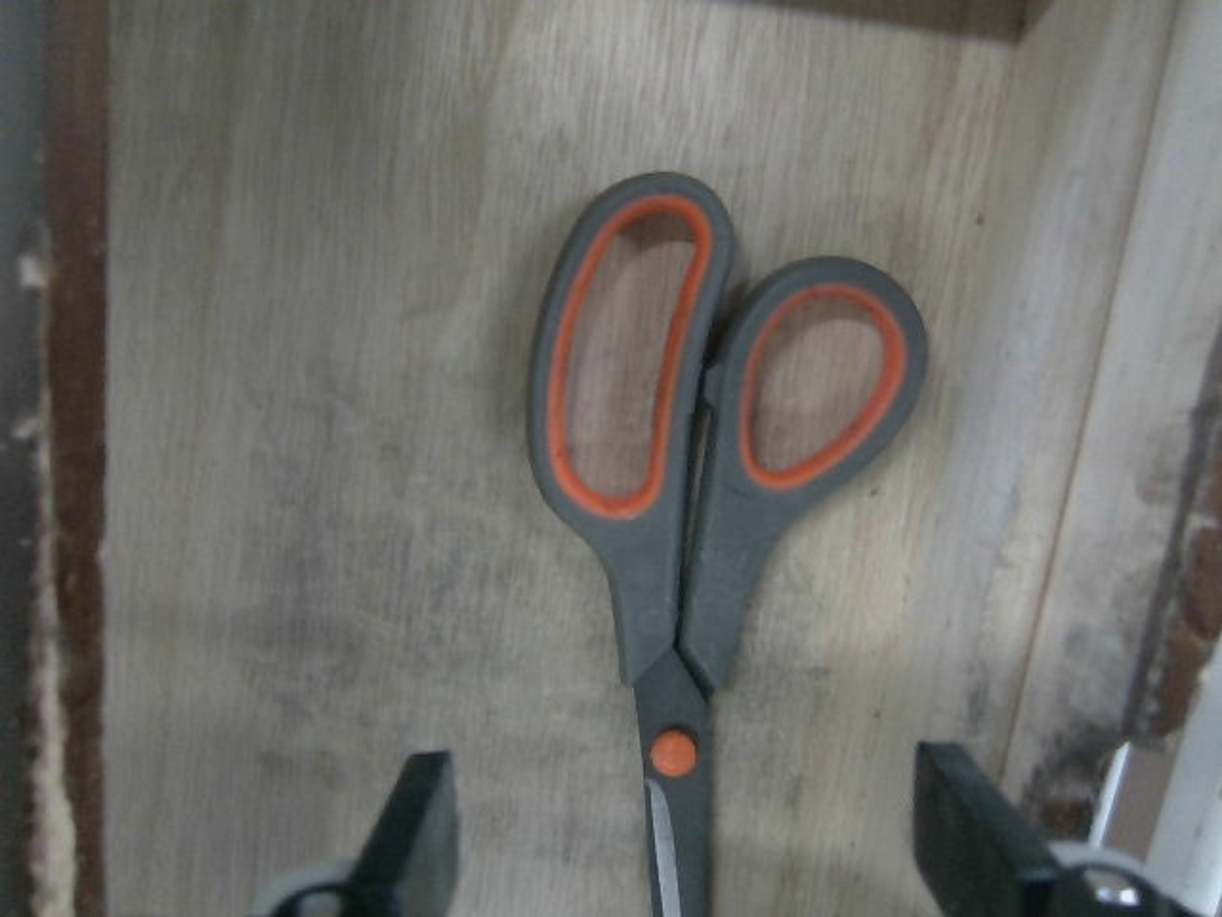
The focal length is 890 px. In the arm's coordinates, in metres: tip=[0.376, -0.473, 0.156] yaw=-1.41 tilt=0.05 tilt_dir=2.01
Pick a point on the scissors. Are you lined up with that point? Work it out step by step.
Scissors: pixel (684, 543)
Where the gripper would land: (678, 711)
Offset right in the picture ≈ 0.002 m
Offset up in the picture ≈ 0.037 m
Picture right, in the arm's axes = (cos(yaw), sin(yaw)) = (cos(-1.41), sin(-1.41)) = (0.160, -0.987)
Picture up, in the arm's axes = (-sin(yaw), cos(yaw)) = (0.987, 0.160)
Move = offset right * picture right + offset up * picture up = 0.002 * (0.160, -0.987) + 0.037 * (0.987, 0.160) = (0.037, 0.004) m
New position = tip + move = (0.376, -0.473) + (0.037, 0.004) = (0.413, -0.469) m
Distance to move = sqrt(0.037^2 + 0.004^2) = 0.037 m
Lined up (within 0.02 m)? 0.037 >= 0.02, so no
